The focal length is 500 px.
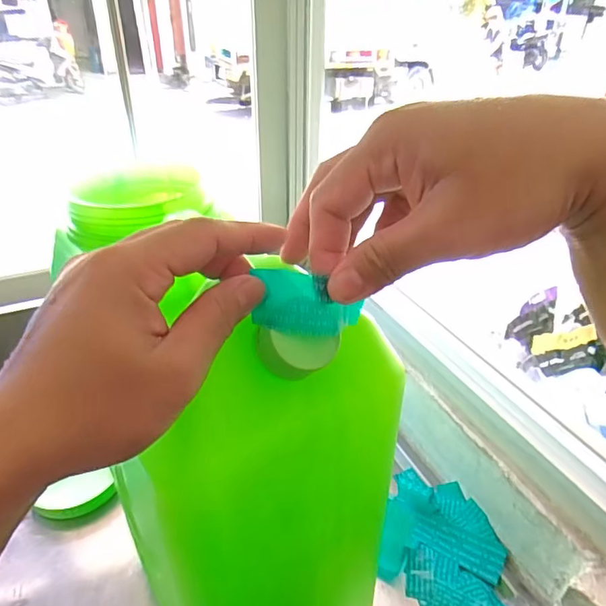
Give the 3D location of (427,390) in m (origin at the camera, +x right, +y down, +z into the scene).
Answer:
(0.157, 0.110, 0.633)

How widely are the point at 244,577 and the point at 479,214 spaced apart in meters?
0.241

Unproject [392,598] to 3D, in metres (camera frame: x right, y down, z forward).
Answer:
(0.095, 0.314, 0.532)

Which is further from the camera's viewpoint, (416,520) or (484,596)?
(416,520)

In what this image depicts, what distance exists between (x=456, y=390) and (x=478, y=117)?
46.8 cm

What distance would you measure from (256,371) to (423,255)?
4.14 inches

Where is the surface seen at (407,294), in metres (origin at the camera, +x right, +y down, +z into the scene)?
(0.146, -0.012, 0.704)

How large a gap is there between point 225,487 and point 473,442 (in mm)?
391

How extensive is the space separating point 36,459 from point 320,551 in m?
0.213

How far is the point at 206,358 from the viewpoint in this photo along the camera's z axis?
0.673ft

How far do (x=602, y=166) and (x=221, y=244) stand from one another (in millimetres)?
146

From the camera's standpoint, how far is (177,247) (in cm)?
19.7

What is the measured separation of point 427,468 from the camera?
2.184 feet

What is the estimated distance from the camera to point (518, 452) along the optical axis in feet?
1.715

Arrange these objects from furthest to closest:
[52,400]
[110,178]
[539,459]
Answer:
1. [539,459]
2. [110,178]
3. [52,400]

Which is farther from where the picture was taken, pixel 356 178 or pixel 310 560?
pixel 310 560

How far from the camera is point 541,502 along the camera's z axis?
495mm

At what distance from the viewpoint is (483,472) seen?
559 mm

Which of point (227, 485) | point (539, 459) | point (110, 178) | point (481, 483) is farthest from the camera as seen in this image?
point (481, 483)

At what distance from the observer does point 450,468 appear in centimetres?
62.3

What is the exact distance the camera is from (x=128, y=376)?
18.0cm

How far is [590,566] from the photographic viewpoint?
441mm

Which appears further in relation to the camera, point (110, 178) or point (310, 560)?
point (110, 178)
